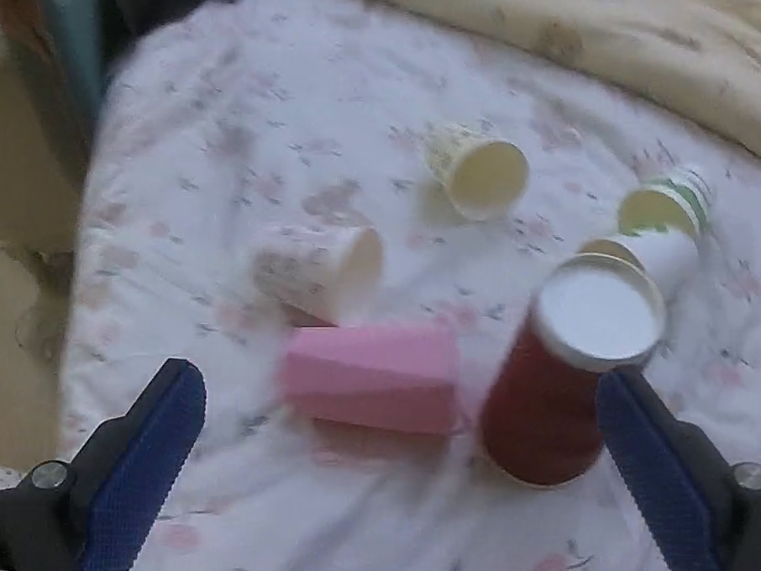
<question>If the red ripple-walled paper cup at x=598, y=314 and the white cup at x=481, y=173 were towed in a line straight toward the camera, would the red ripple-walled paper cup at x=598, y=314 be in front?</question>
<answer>Yes</answer>
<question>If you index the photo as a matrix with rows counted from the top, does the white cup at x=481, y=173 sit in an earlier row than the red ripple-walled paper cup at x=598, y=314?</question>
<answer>Yes</answer>
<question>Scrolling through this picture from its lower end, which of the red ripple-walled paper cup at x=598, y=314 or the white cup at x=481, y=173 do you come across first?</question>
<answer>The red ripple-walled paper cup</answer>
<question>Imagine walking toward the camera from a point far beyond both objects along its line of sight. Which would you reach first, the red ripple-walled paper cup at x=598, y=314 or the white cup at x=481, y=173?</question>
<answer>The white cup</answer>
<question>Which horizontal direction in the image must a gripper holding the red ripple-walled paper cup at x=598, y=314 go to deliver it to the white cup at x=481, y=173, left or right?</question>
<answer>Left</answer>
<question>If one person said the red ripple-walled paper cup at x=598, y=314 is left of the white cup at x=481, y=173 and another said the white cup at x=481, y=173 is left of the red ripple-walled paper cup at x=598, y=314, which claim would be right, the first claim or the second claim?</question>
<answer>The second claim</answer>
